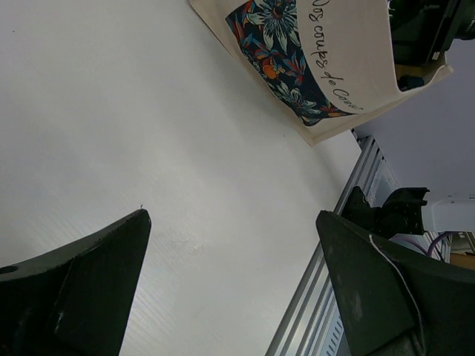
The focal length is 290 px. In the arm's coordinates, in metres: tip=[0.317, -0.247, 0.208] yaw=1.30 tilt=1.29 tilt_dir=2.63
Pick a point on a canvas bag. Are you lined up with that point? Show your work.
Canvas bag: pixel (319, 55)
Spot straight below the gripper: (109, 248)
Error right in the picture ≈ 0.159 m
Error up in the picture ≈ 0.230 m
Picture right, in the arm's axes = (cos(yaw), sin(yaw)) = (cos(1.30), sin(1.30)) = (0.267, 0.964)
Picture up, in the arm's axes = (-sin(yaw), cos(yaw)) = (-0.964, 0.267)
Move = error right × picture right + error up × picture up = 0.159 × (0.267, 0.964) + 0.230 × (-0.964, 0.267) = (-0.179, 0.215) m
New position = tip + move = (0.317, -0.247) + (-0.179, 0.215) = (0.138, -0.032) m
Distance to move = √((-0.179)² + 0.215²) = 0.280 m
Lined up (within 0.02 m)? 0.280 ≥ 0.02, so no
